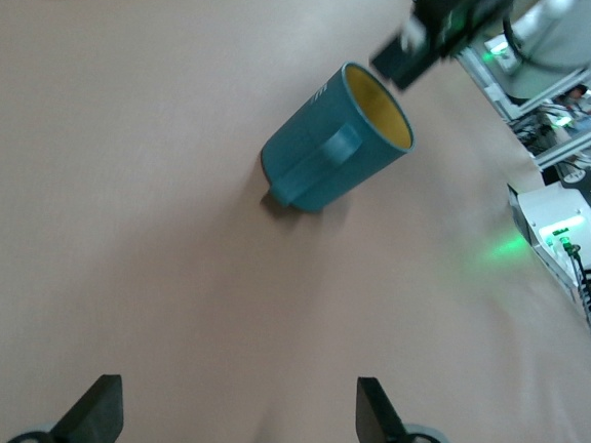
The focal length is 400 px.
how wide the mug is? 7.4 cm
